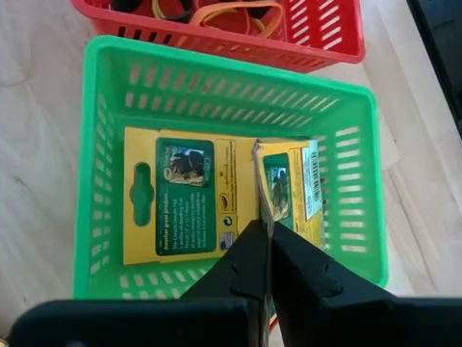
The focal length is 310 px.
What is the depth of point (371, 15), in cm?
27.9
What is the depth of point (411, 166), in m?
0.28
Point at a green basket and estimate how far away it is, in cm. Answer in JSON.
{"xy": [156, 87], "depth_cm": 14.7}
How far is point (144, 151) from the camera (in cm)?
15.3
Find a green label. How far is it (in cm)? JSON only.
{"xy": [184, 155], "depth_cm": 16.1}
